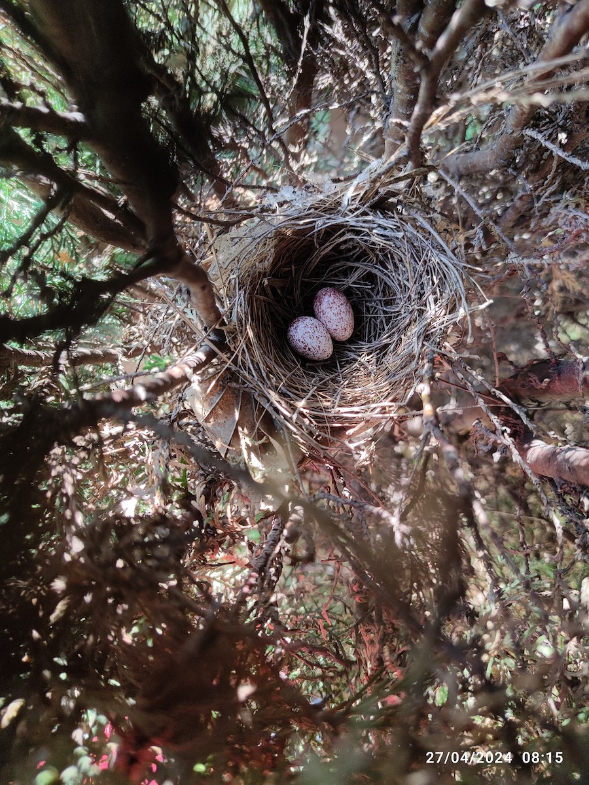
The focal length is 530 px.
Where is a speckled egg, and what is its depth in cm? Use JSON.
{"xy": [334, 313], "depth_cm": 19.4}
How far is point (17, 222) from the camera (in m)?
0.06
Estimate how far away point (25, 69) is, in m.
0.06
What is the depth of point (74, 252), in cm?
6.4
